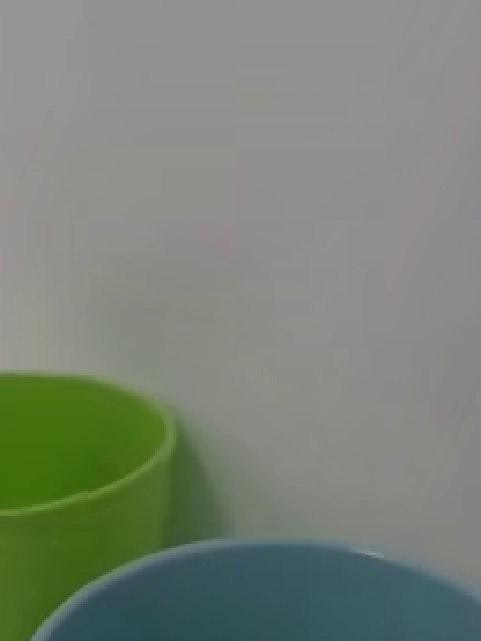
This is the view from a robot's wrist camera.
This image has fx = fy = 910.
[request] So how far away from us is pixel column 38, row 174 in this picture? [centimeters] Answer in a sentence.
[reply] The image puts pixel column 38, row 174 at a depth of 50.7 cm.
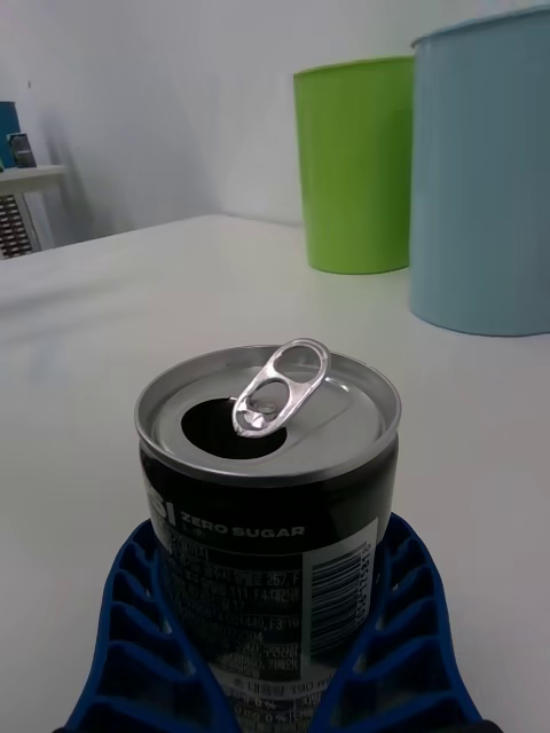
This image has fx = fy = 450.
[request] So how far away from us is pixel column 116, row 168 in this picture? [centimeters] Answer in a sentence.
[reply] The image puts pixel column 116, row 168 at a depth of 143.4 cm.
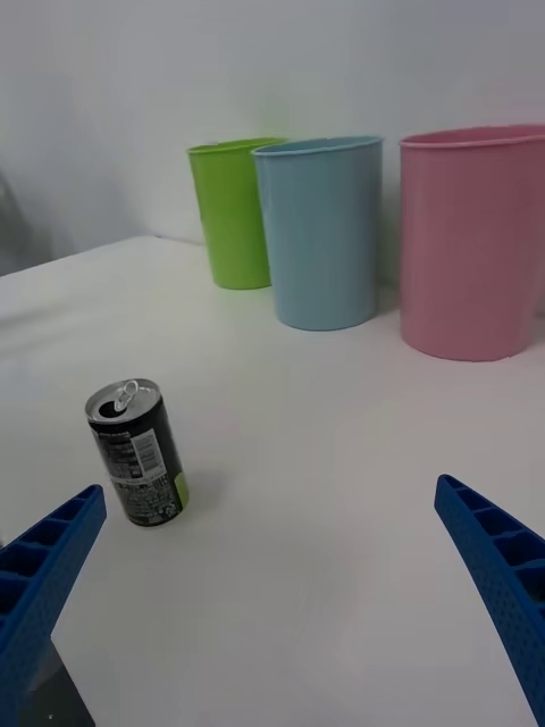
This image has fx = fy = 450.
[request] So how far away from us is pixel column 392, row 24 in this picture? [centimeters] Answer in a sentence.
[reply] The image puts pixel column 392, row 24 at a depth of 54.7 cm.
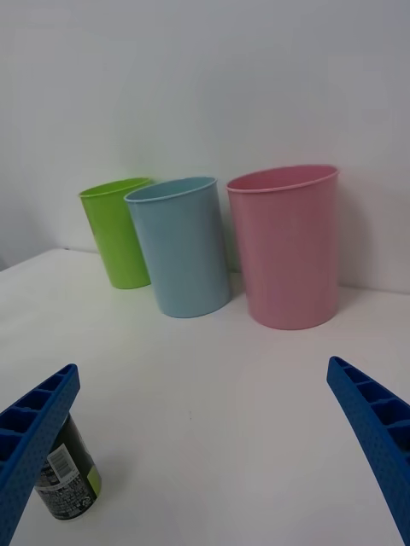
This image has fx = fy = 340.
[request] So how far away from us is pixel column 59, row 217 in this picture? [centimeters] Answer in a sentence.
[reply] The image puts pixel column 59, row 217 at a depth of 110.4 cm.
